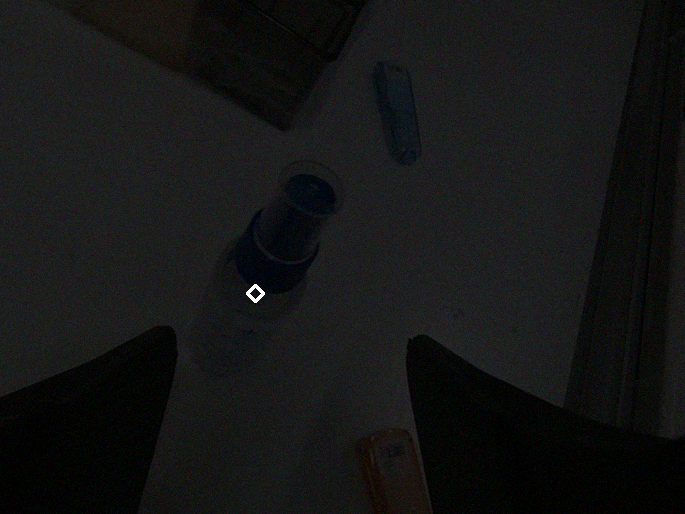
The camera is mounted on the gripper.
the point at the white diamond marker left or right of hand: left
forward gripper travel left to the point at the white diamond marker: 0.3in
